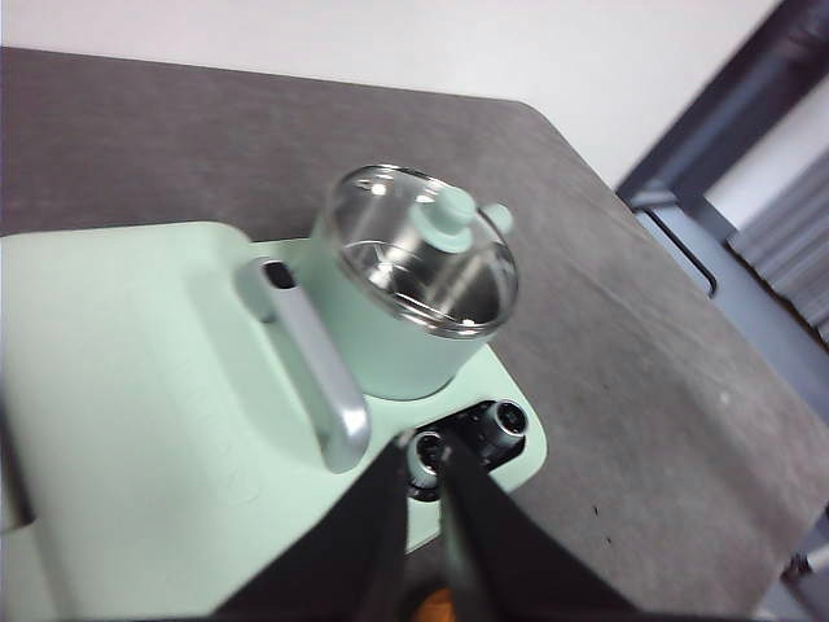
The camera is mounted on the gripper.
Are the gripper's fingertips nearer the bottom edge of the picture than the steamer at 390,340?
Yes

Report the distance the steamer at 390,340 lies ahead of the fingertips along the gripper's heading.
9.7 inches

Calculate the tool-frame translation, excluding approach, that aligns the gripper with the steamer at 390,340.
Left by 0.9 inches; down by 3.2 inches

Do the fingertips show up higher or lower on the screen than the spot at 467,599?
Higher

